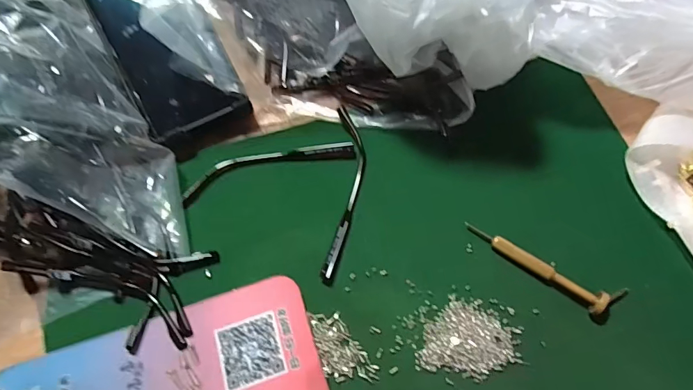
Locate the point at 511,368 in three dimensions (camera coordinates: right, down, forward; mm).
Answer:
(100, 106, 263)

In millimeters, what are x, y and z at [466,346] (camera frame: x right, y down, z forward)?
(74, 93, 267)

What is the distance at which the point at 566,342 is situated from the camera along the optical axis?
0.882ft

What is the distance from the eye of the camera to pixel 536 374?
26.2 centimetres

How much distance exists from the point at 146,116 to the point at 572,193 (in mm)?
311

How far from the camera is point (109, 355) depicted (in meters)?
0.273

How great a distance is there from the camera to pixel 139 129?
311mm

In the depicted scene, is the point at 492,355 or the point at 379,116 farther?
the point at 379,116

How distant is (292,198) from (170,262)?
0.306 ft

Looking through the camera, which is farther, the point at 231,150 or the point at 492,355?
the point at 231,150

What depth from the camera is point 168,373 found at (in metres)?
0.266

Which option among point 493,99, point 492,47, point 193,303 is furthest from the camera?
point 493,99

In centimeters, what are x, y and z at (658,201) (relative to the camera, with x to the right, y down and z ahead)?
(21.5, 0.5, 29.8)

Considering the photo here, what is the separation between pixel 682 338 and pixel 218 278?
29.8 cm

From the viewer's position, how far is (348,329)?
10.89 inches

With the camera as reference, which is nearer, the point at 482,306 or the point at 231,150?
the point at 482,306

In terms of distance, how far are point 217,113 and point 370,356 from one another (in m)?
0.203

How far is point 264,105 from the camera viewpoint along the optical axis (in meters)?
0.345

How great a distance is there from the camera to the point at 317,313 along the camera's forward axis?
0.280 meters

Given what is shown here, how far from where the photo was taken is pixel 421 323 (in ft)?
0.904

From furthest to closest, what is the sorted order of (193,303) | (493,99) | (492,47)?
(493,99)
(193,303)
(492,47)

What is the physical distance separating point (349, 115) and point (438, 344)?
0.174 m

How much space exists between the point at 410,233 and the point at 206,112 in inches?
6.79
